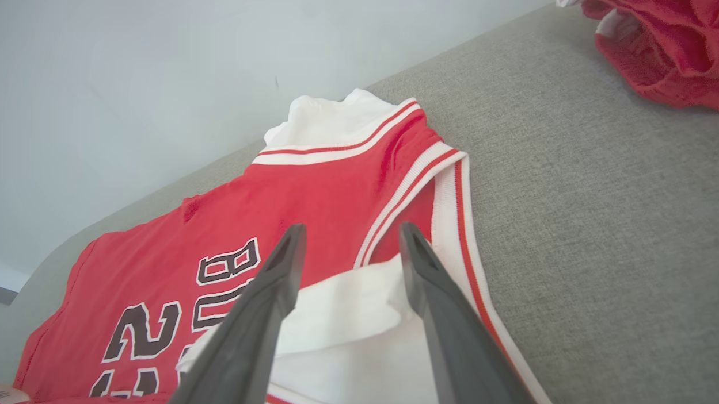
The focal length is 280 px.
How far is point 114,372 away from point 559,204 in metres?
0.303

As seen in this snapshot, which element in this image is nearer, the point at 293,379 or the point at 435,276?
the point at 435,276

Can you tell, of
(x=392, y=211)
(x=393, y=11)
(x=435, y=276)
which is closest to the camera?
(x=435, y=276)

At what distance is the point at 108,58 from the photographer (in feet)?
1.424

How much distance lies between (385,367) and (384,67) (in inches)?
17.35

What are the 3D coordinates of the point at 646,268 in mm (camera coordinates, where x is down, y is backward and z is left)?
(26, -106, -115)

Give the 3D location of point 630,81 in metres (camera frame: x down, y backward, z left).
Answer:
(-0.069, -0.159, -0.154)

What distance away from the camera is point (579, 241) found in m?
0.123

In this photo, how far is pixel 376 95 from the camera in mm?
298

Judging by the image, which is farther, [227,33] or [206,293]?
[227,33]

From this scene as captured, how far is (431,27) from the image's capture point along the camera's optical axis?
42.1 centimetres

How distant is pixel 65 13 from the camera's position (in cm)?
38.8

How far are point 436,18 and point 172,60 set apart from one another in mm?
394

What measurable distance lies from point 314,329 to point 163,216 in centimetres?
25.5

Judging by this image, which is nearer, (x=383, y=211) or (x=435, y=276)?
(x=435, y=276)

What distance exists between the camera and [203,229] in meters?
0.249

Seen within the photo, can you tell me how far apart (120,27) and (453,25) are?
0.473m

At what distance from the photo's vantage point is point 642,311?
0.099 meters

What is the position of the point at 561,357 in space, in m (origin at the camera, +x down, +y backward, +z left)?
(0.059, -0.100, -0.077)

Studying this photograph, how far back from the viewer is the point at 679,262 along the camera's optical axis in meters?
0.103

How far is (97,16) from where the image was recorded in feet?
1.298

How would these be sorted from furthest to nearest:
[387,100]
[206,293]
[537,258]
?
[387,100] → [206,293] → [537,258]

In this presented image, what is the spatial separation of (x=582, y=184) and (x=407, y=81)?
0.645 feet
